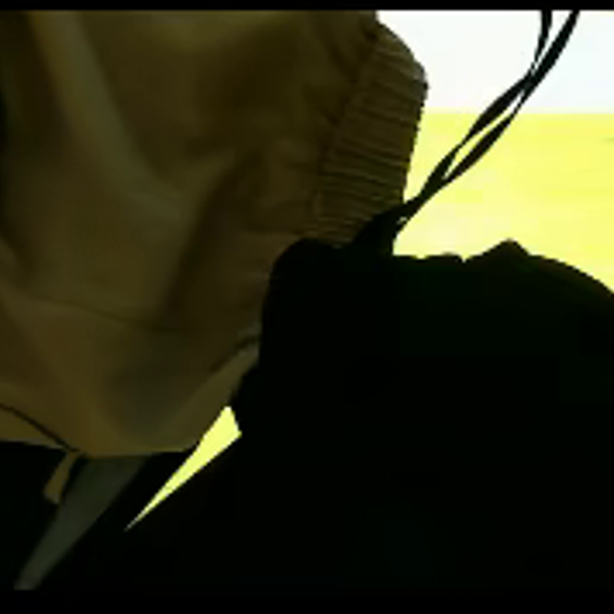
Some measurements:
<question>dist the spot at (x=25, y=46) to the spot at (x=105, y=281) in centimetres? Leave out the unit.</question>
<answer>13.4</answer>
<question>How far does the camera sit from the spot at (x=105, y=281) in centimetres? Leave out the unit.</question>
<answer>41.1</answer>
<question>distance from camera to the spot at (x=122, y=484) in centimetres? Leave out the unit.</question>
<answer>46.4</answer>
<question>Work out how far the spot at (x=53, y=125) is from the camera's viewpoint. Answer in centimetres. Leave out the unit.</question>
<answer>42.8</answer>
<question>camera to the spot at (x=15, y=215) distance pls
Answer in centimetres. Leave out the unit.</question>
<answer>42.0</answer>
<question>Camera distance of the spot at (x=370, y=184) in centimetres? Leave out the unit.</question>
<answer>47.3</answer>
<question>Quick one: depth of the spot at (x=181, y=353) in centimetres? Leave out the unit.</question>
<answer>42.7</answer>
